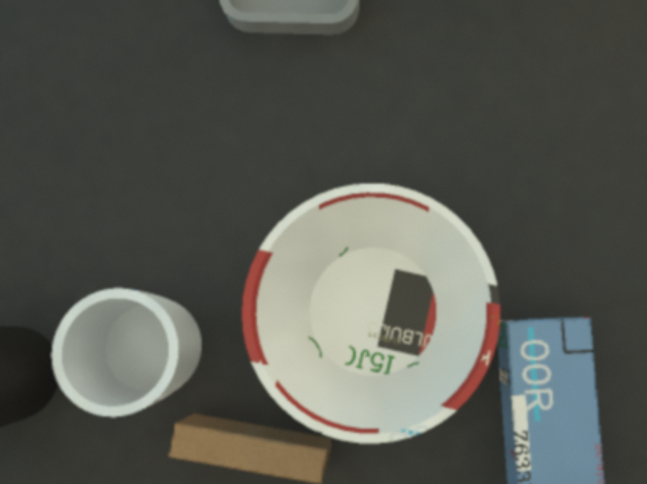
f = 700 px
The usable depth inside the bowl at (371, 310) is 3.6 centimeters.
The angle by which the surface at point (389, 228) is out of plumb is 27 degrees.
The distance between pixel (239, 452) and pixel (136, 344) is 6.5 centimeters.
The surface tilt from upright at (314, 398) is 25 degrees.
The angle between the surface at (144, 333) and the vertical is 90 degrees.
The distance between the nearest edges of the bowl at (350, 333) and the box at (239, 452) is 1.2 centimeters.
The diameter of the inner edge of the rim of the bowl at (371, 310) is 8.8 centimeters.
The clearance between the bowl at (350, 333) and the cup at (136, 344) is 2.4 centimeters.
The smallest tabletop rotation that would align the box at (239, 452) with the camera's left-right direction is 10 degrees.
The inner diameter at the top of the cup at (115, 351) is 3.9 centimeters.
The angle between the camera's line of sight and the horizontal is 82 degrees.
